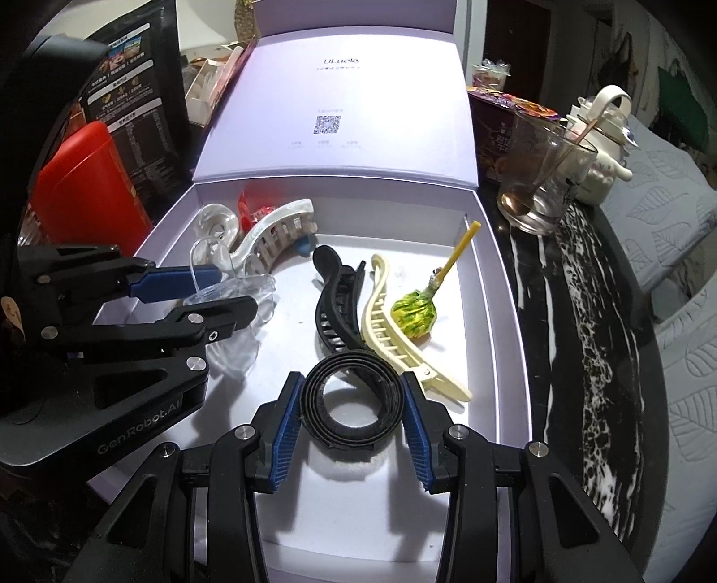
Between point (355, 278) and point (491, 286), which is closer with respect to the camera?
point (491, 286)

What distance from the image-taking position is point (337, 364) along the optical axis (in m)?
0.116

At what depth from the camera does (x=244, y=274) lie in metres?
0.164

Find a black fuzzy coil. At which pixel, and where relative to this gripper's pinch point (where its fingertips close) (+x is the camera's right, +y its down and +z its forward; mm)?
[351, 401], offset (-2, 14, 12)

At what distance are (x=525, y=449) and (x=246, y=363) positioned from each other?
0.148 m

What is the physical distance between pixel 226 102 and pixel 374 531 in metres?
0.340

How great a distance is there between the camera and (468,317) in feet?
0.526

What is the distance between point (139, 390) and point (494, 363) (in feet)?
0.463

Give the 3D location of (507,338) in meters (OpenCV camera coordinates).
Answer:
(0.069, 0.014, 0.109)

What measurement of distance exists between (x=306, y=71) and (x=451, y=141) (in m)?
0.148

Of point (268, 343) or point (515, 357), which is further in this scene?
point (268, 343)

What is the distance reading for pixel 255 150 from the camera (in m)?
0.180

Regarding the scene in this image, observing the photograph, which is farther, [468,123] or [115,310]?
[468,123]

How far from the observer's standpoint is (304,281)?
18.9cm

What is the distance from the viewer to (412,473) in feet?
0.389

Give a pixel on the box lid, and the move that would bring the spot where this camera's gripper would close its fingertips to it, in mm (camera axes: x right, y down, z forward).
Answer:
[331,89], offset (-19, -216, 48)

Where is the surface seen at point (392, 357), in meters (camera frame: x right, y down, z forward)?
(0.020, 0.026, 0.134)

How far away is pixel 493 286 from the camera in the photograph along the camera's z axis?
129 mm

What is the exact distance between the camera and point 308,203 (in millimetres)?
180
